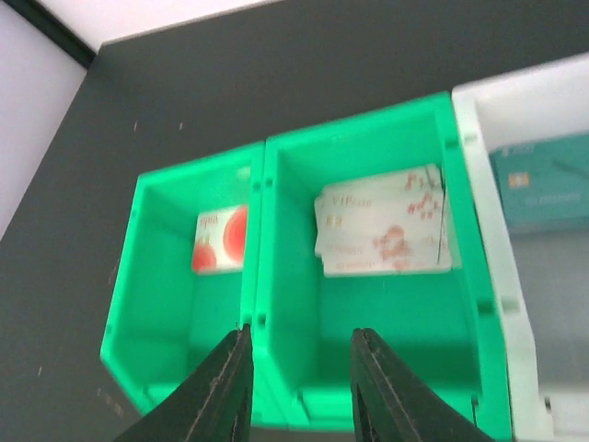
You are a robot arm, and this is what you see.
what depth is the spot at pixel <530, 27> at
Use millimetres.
It's about 290 mm away.

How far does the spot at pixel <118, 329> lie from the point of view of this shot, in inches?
Estimated at 9.7 in.

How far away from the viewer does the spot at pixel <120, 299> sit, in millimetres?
I'd say 254 mm.

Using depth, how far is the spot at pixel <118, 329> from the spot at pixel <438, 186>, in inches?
Close to 9.5 in.

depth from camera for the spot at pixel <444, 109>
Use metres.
I'd estimate 0.203 m.

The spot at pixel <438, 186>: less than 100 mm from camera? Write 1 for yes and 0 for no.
0

